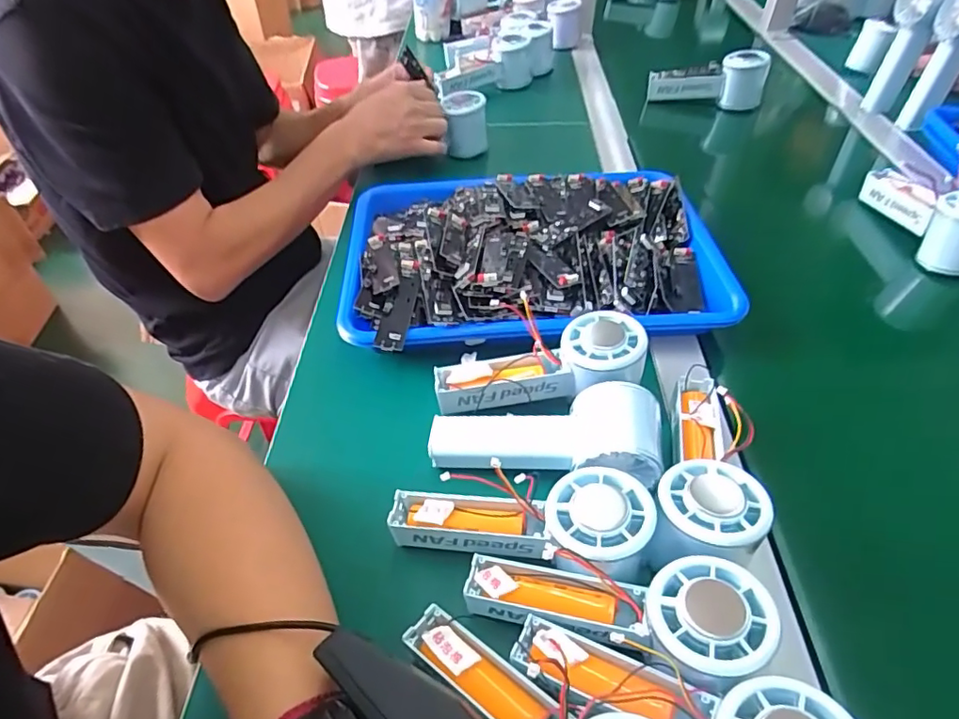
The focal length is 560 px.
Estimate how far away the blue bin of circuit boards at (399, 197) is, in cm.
51.6
